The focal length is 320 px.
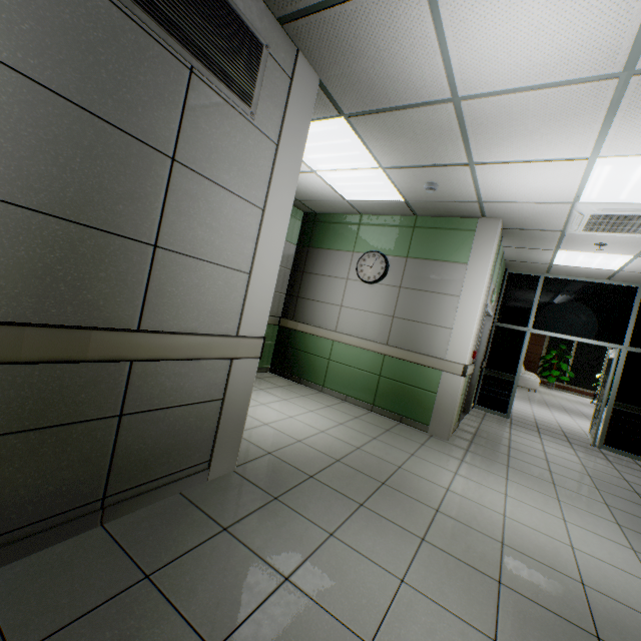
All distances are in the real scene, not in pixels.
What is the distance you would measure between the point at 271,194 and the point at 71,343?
1.60 meters

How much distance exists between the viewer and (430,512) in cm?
271

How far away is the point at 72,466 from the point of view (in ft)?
5.45

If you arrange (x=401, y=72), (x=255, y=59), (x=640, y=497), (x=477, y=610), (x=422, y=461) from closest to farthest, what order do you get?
1. (x=477, y=610)
2. (x=255, y=59)
3. (x=401, y=72)
4. (x=422, y=461)
5. (x=640, y=497)

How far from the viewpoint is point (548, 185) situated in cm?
342

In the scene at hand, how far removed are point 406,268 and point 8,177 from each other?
15.7 ft

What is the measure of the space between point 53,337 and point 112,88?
1166mm

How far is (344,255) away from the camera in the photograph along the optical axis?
5.86m

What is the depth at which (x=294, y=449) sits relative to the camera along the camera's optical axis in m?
3.33

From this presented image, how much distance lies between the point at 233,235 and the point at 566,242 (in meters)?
5.19

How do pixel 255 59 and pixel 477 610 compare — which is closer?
pixel 477 610

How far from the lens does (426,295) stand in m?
5.04

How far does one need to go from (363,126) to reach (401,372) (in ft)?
11.5

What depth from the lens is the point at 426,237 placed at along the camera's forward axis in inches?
201

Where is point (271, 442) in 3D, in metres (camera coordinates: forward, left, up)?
(3.37, 0.51, -1.28)

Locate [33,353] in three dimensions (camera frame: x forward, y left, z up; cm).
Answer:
(139, 125, -14)

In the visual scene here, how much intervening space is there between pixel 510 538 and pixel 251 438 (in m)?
2.44

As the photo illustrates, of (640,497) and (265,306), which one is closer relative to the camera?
(265,306)

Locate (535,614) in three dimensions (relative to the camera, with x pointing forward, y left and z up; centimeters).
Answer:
(189, -126, -173)

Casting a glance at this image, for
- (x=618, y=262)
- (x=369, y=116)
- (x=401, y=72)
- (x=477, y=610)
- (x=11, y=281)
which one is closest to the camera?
(x=11, y=281)

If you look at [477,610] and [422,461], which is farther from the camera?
[422,461]

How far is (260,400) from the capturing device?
15.3ft

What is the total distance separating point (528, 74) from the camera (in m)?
2.12
